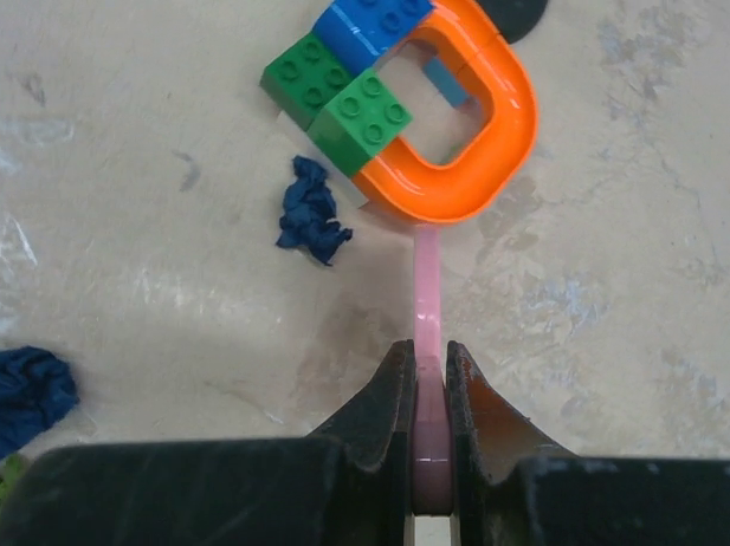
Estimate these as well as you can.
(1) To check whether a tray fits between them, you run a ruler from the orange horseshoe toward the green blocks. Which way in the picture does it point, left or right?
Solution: left
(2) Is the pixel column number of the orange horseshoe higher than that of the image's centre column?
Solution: yes
